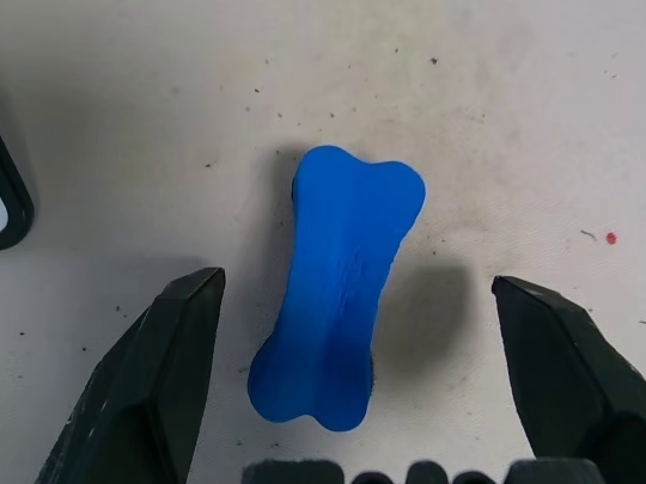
what is distance of point 346,172 to the camera
Answer in inches.
4.6
How distant is point 305,381 from point 555,216 (inches)?
3.4
Between point 629,208 and point 61,155, how far is it (inches)?
6.6
